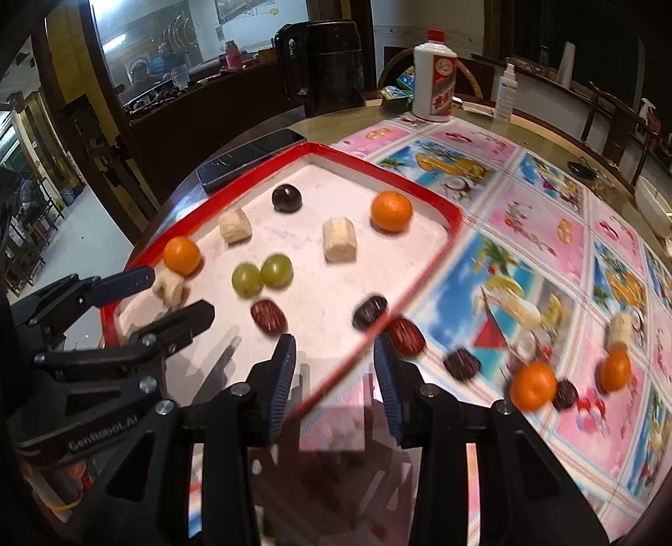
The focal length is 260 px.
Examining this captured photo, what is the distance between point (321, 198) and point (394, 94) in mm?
373

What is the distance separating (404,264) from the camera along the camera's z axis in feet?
0.665

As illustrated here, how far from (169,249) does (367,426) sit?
8.14 inches

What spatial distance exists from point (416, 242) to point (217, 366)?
189mm

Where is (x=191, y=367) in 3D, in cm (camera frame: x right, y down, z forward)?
(-10.7, 6.9, 16.5)

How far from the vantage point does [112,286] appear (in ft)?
0.414

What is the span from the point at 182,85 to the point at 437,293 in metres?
1.367

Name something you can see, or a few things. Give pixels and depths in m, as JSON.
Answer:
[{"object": "red-rimmed tray", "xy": [418, 190], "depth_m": 0.218}, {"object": "wrinkled dark date", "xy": [369, 312], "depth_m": 0.166}]

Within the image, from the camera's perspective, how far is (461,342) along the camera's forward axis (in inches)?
6.43

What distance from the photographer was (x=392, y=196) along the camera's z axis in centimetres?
20.2

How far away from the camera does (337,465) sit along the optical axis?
0.126m

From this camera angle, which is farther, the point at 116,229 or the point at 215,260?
the point at 116,229

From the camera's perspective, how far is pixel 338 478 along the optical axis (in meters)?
0.121

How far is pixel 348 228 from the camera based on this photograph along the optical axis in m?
0.194

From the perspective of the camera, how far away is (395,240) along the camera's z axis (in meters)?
0.217

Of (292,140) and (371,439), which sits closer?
(371,439)

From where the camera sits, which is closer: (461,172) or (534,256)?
(534,256)

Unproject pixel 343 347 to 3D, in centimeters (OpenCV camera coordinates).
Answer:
(0.7, 4.8, 16.8)
